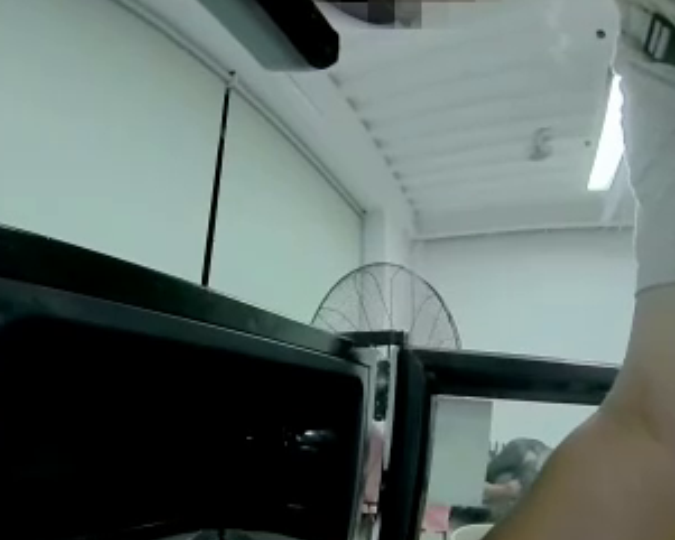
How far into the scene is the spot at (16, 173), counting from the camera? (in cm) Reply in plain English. By my estimate, the spot at (16, 173) is 74 cm from the camera.
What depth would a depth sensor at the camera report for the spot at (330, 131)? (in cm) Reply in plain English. From where the picture was taken, the spot at (330, 131) is about 236 cm away.
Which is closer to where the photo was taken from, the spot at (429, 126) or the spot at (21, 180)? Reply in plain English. Of the spot at (429, 126) and the spot at (21, 180), the camera is closer to the spot at (21, 180).
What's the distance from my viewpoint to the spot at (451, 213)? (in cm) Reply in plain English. The range from the camera to the spot at (451, 213) is 393 cm.
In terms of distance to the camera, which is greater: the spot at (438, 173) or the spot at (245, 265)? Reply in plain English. Of the spot at (438, 173) and the spot at (245, 265), the more remote from the camera is the spot at (438, 173).
